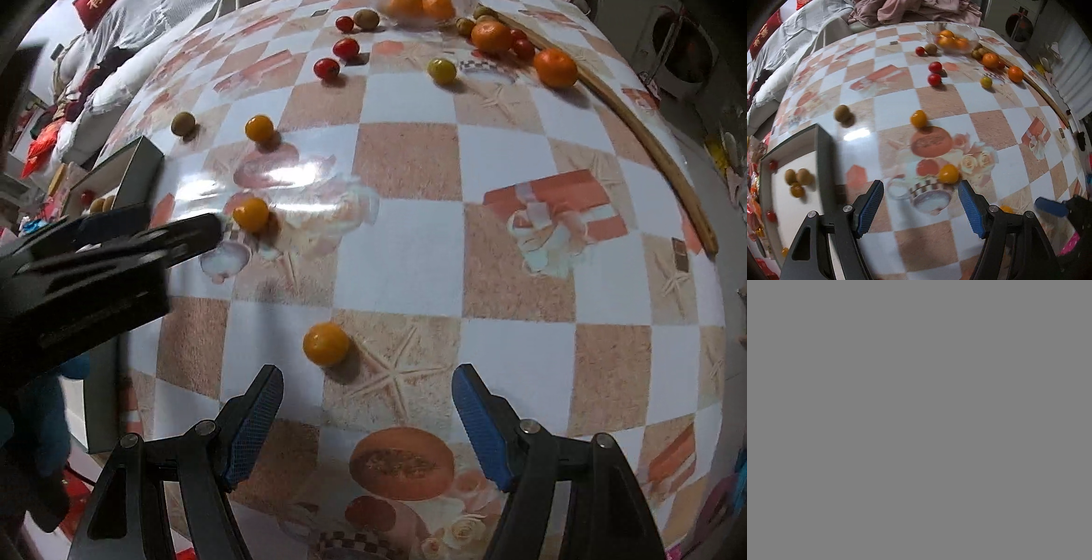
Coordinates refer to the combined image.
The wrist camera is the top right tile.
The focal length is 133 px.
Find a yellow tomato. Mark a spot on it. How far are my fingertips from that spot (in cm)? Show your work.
Where the fingertips would meet: pixel (920, 181), depth ≈ 13.1 cm
Yellow tomato: pixel (948, 173), depth ≈ 13.6 cm
Forward = object depth − fingertip depth = 13.6 − 13.1 = 0.5 cm
Right of the fingertips ≈ 3.0 cm
Down from the fingertips ≈ -0.7 cm
Distance = √(forward² + right² + down²) = √(0.5² + 3.0² + (-0.7)²) = 3.1 cm
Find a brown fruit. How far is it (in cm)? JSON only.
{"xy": [841, 113], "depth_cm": 16.2}
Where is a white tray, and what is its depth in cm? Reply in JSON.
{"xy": [824, 155], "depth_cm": 13.8}
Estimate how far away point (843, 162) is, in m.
0.156
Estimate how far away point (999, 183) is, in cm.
14.6
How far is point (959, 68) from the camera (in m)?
0.219
